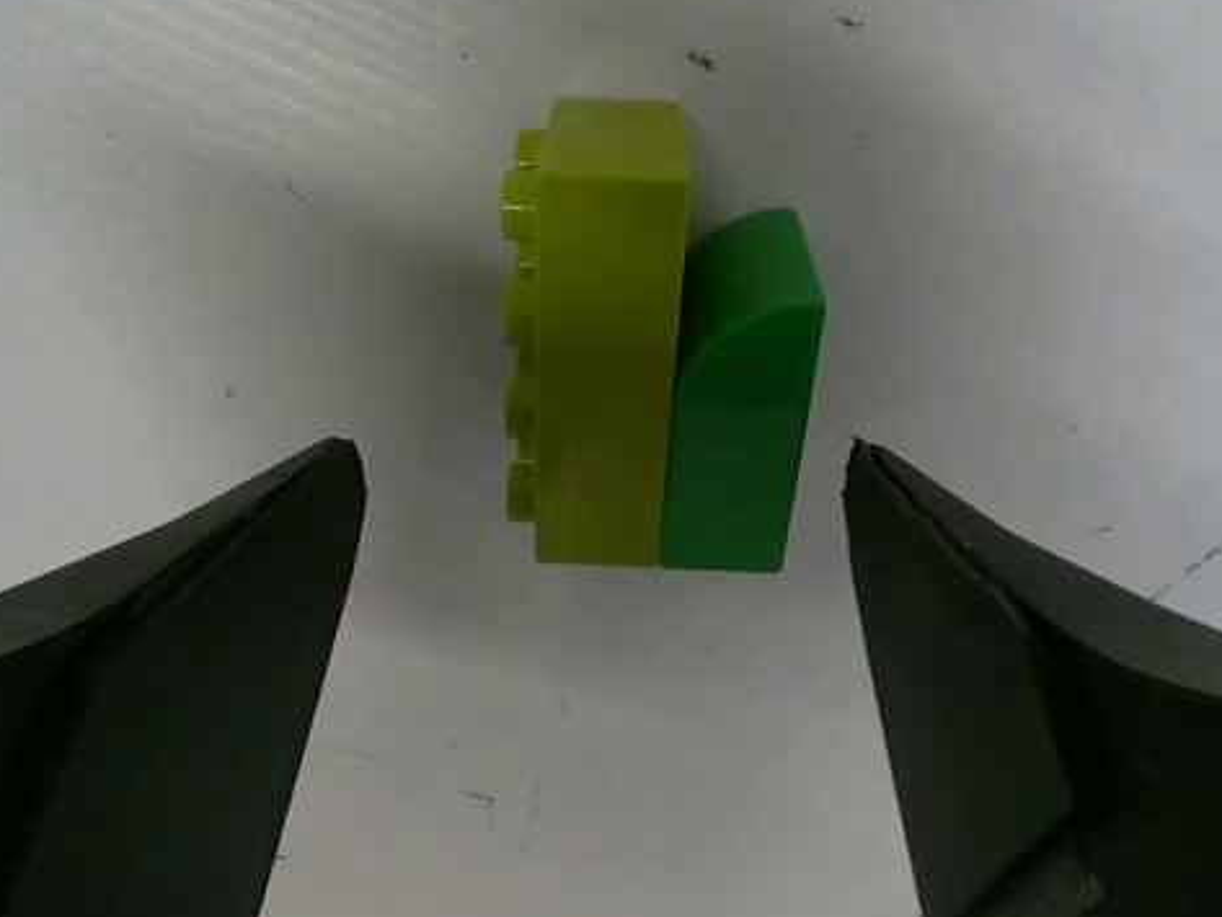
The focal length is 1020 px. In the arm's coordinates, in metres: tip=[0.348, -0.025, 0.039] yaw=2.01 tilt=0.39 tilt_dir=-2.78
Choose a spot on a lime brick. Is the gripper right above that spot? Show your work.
Lime brick: at (605, 331)
Going straight down, the gripper lands at: (601, 463)
Offset right in the image ≈ 0.001 m
Offset up in the image ≈ 0.024 m
Image right, in the arm's axes = (cos(yaw), sin(yaw)) = (cos(2.01), sin(2.01)) = (-0.425, 0.905)
Image up, in the arm's axes = (-sin(yaw), cos(yaw)) = (-0.905, -0.425)
Move = offset right × image right + offset up × image up = 0.001 × (-0.425, 0.905) + 0.024 × (-0.905, -0.425) = (-0.022, -0.009) m
New position = tip + move = (0.348, -0.025) + (-0.022, -0.009) = (0.326, -0.034) m
Length of the move = √((-0.022)² + (-0.009)²) = 0.024 m
Lined up (within 0.02 m)? 0.024 ≥ 0.02, so no
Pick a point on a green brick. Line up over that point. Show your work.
Green brick: at (742, 393)
Going straight down, the gripper lands at: (601, 463)
Offset right in the image ≈ 0.020 m
Offset up in the image ≈ 0.014 m
Image right, in the arm's axes = (cos(yaw), sin(yaw)) = (cos(2.01), sin(2.01)) = (-0.425, 0.905)
Image up, in the arm's axes = (-sin(yaw), cos(yaw)) = (-0.905, -0.425)
Move = offset right × image right + offset up × image up = 0.020 × (-0.425, 0.905) + 0.014 × (-0.905, -0.425) = (-0.021, 0.012) m
New position = tip + move = (0.348, -0.025) + (-0.021, 0.012) = (0.327, -0.013) m
Length of the move = √((-0.021)² + 0.012²) = 0.024 m
Lined up before the move (within 0.02 m)? 0.024 ≥ 0.02, so no
